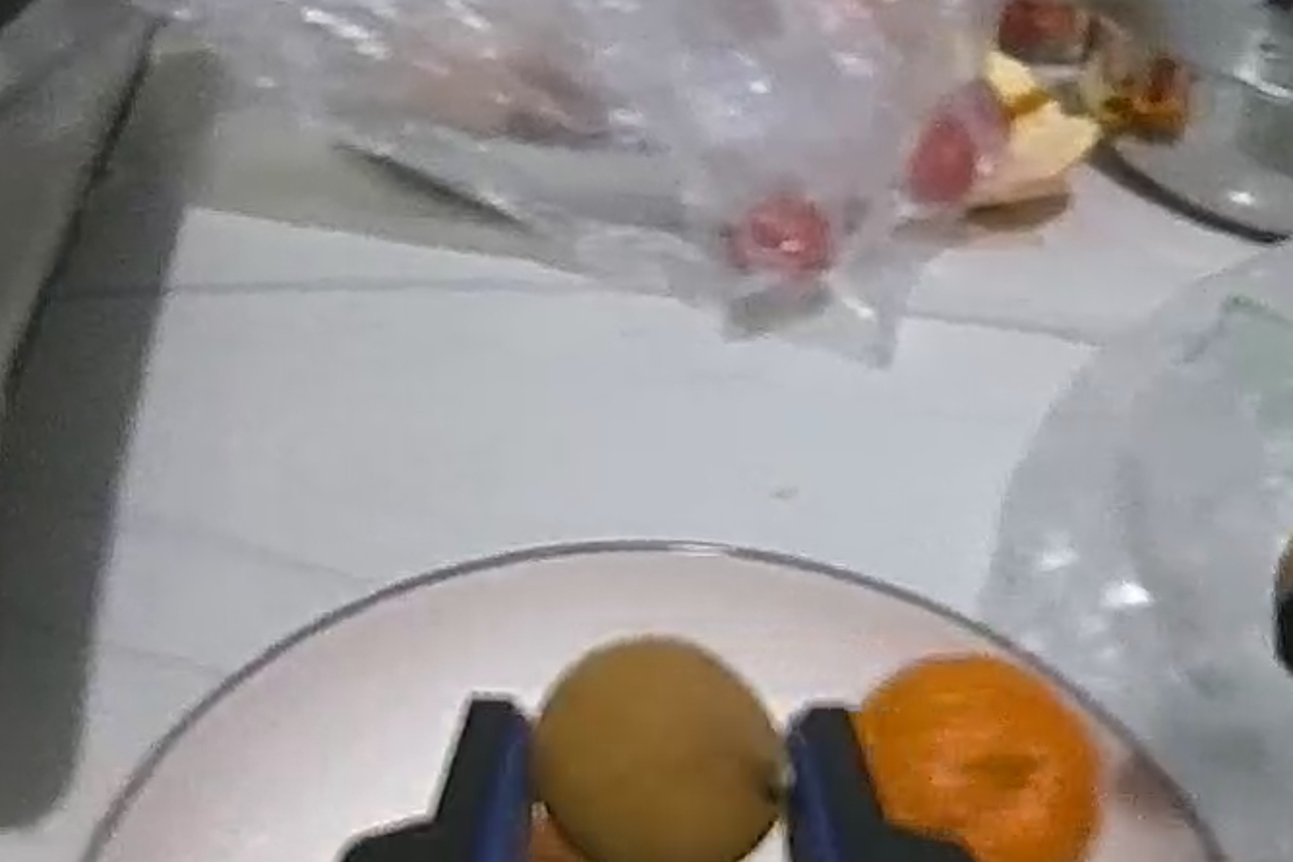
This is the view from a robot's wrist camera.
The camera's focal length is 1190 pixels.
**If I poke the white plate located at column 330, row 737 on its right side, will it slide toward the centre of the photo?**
no

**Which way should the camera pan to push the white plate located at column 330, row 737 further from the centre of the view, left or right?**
right

